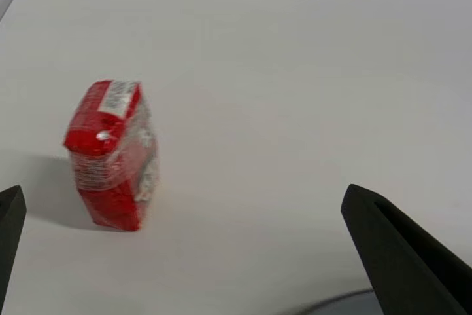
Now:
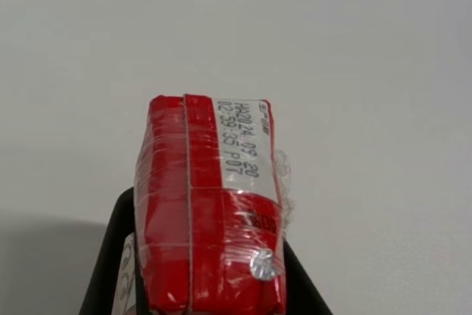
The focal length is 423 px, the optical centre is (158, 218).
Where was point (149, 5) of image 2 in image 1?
[165, 29]
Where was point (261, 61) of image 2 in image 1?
[234, 62]
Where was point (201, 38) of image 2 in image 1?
[196, 49]
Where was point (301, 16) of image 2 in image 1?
[266, 30]
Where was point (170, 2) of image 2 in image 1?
[179, 26]
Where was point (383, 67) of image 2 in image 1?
[318, 62]
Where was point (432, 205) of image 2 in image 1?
[333, 148]
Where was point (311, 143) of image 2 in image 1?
[259, 112]
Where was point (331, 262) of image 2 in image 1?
[259, 180]
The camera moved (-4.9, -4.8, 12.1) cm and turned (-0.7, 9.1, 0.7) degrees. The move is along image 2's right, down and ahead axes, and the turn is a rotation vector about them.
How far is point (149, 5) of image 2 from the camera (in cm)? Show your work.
Match in image 1: (165, 29)
Lens distortion: small
Corrected for the turn = (165, 29) rotated by (0.7, -9.1, -0.7) degrees = (95, 21)
Parallax in x = 95 - 149 = -54 px
Pixels from centre = 95 - 158 = -63 px
Depth = (focal length * move right - pixels from centre * move ahead) / parallax = (423 * (-4.9) - (-63) * 12.1) / (-54) = (-2072.7 - (-762.3)) / (-54) = -1310.4 / (-54) = 24.3 cm
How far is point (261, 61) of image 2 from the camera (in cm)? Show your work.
Match in image 1: (234, 62)
Lens distortion: small
Corrected for the turn = (234, 62) rotated by (0.7, -9.1, -0.7) degrees = (164, 58)
Parallax in x = 164 - 261 = -97 px
Pixels from centre = 164 - 158 = 6 px
Depth = (focal length * move right - pixels from centre * move ahead) / parallax = (423 * (-4.9) - 6 * 12.1) / (-97) = (-2072.7 - 72.6) / (-97) = -2145.3 / (-97) = 22.1 cm
